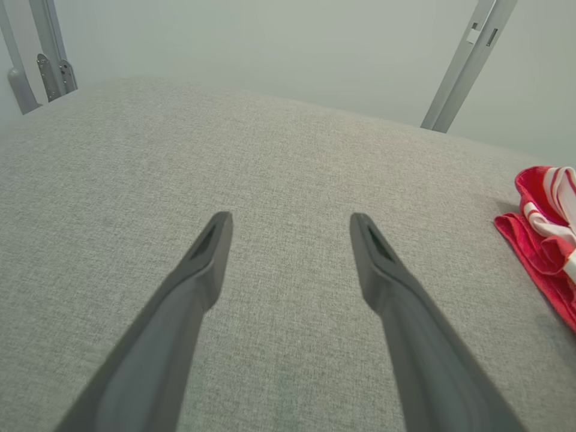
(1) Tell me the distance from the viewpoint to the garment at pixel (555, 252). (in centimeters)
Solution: Close to 22.7cm.
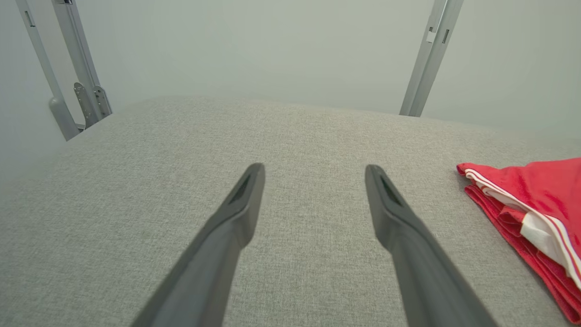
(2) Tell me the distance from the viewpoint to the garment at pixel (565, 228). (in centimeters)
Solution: Close to 19.4cm.
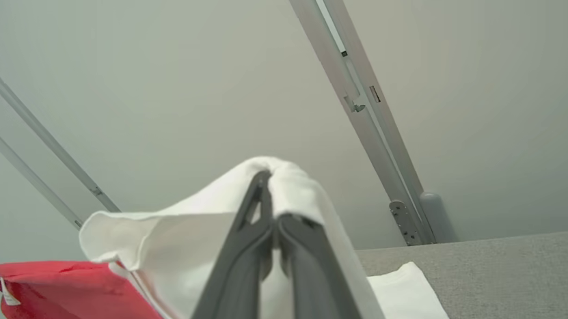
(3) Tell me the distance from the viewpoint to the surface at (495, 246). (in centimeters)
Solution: Close to 40.5cm.
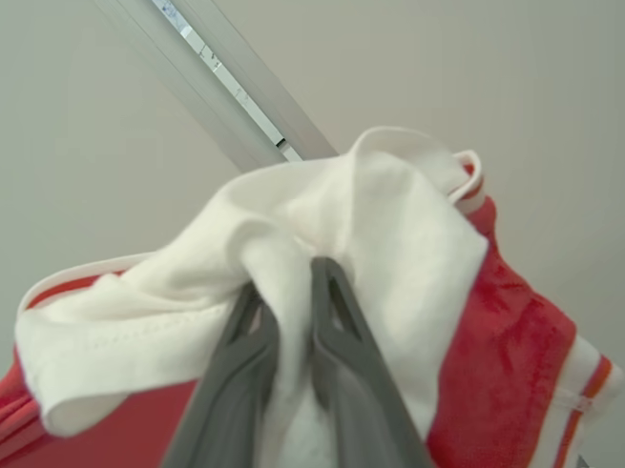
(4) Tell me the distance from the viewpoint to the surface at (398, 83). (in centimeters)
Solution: Close to 39.9cm.
